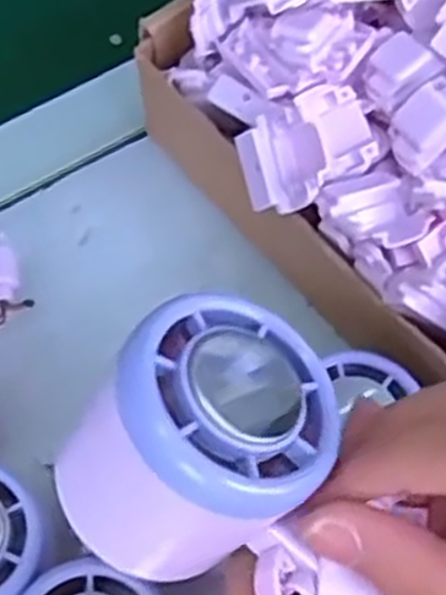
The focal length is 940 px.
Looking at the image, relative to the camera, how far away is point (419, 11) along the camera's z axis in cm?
38.1

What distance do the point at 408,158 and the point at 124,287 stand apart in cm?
14.3

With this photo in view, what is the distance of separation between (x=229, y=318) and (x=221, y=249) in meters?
0.204

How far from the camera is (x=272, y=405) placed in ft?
0.749

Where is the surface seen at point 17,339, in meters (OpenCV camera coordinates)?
(-0.091, 0.019, 0.418)

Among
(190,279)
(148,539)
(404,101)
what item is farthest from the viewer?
(190,279)

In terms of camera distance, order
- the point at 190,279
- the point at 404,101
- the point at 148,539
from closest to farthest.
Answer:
1. the point at 148,539
2. the point at 404,101
3. the point at 190,279

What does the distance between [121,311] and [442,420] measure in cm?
23.9

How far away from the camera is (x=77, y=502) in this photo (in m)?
0.236

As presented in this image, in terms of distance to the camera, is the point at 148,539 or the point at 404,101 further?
the point at 404,101

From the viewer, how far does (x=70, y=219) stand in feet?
1.419

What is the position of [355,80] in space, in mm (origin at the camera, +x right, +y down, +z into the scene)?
(53, -87, 377)

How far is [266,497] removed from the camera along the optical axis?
20.9 centimetres

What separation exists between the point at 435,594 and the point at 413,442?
0.035 meters

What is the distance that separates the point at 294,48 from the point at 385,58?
38 mm

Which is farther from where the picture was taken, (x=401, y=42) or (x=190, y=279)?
(x=190, y=279)

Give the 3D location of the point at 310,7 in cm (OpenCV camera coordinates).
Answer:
(3.5, -11.4, 37.3)

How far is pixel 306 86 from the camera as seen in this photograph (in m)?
0.363

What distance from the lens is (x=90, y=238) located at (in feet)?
1.418

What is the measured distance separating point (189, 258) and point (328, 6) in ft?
0.417

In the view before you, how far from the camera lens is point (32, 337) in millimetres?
420

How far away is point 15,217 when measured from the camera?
0.429 m
